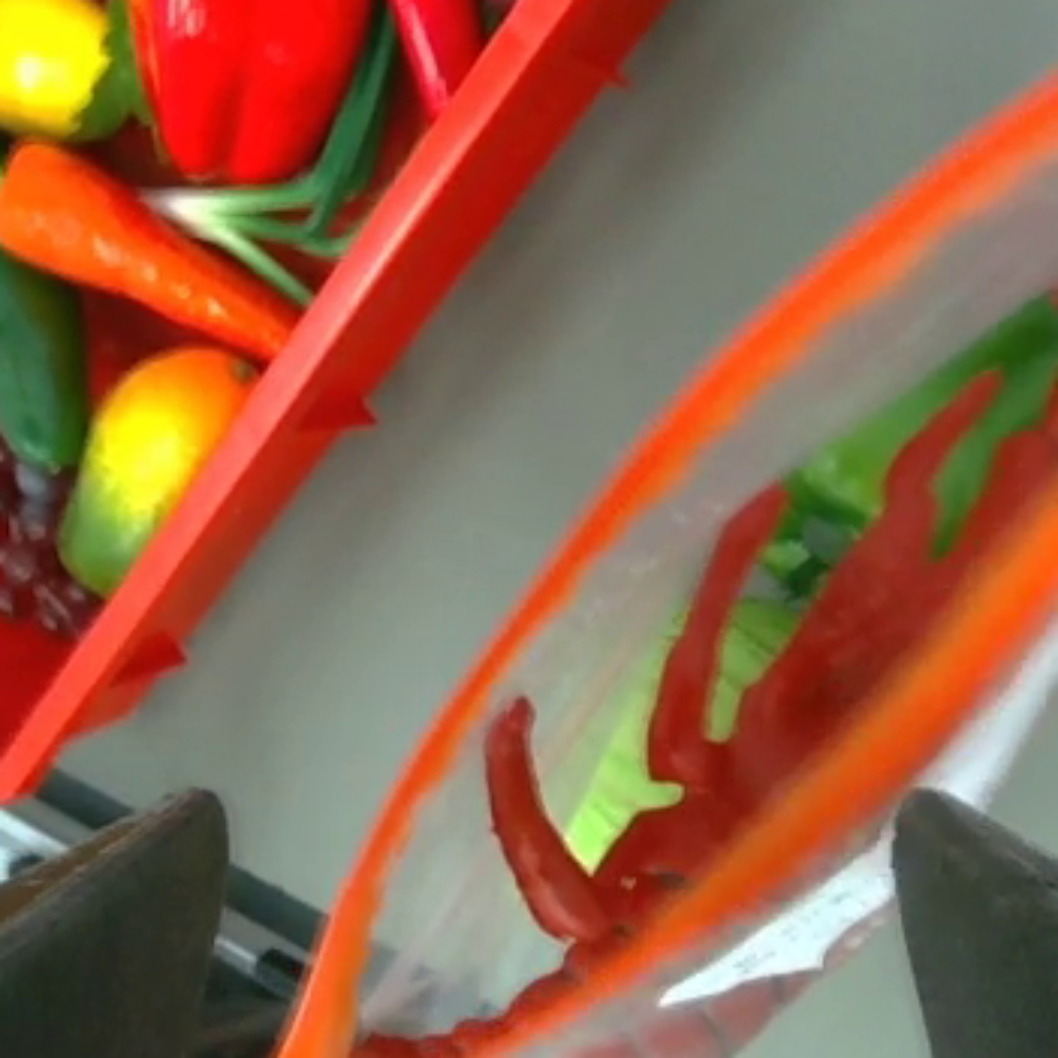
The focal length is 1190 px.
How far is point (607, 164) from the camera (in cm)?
38.0
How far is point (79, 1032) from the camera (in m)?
0.10
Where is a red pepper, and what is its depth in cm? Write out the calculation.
Pixel: (248, 1)
Edge pixels: (137, 48), (360, 48)
Size in pixels = 360 − 137 = 223 px
Actual size ≈ 7.0 cm
Depth = focal length × actual size / size in pixels = 1190 × 7.0 / 223 = 37.4 cm
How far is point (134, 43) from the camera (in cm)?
38.8
